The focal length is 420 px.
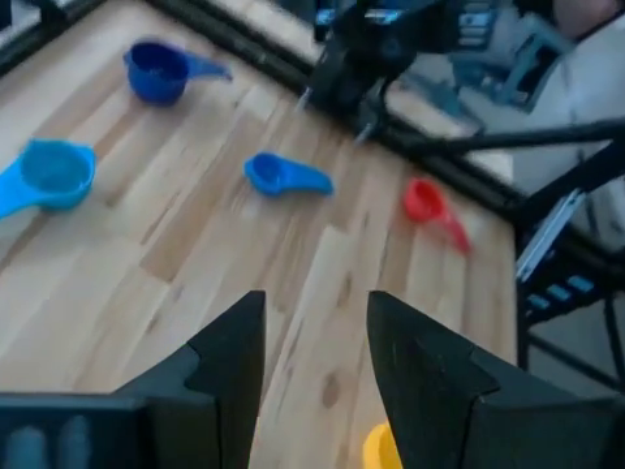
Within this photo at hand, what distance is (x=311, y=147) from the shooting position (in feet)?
2.033

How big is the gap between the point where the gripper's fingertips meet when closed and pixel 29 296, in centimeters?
35.5

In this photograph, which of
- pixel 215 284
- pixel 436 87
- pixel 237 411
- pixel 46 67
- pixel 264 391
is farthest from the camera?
pixel 436 87

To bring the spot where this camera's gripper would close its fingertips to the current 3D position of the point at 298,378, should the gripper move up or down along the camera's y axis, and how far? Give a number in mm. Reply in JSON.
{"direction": "down", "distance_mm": 129}

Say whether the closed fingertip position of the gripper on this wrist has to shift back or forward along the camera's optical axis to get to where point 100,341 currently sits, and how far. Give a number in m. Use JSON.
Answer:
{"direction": "forward", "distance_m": 0.254}

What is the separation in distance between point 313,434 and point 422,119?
1.907ft

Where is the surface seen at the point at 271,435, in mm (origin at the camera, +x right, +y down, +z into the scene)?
(-39, 190, 394)

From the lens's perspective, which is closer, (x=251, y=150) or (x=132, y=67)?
(x=132, y=67)

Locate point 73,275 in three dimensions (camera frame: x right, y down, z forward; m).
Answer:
(-0.226, 0.039, 0.381)

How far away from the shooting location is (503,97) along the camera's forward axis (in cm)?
203.3

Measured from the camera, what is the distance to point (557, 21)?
1.608 meters

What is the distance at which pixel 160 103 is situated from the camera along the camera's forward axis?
52.4 cm

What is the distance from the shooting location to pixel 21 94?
1.461 feet

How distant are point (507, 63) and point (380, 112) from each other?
1.639 metres

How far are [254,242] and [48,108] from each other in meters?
0.277

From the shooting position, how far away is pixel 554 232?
68.4 centimetres

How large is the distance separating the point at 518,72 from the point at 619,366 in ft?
5.044

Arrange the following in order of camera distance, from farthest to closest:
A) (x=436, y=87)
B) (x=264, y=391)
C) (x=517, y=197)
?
(x=436, y=87) > (x=517, y=197) > (x=264, y=391)

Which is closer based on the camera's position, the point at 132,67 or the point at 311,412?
the point at 311,412

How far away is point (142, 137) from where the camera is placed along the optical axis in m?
0.493

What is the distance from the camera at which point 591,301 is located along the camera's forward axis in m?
0.822

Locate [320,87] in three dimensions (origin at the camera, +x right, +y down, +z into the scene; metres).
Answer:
(0.012, -0.226, 0.654)

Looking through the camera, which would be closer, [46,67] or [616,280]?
[46,67]

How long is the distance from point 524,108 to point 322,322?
2000 mm

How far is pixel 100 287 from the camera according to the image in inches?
15.26

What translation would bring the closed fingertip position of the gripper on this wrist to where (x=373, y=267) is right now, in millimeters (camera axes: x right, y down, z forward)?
(75, 23, 448)

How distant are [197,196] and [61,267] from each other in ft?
0.545
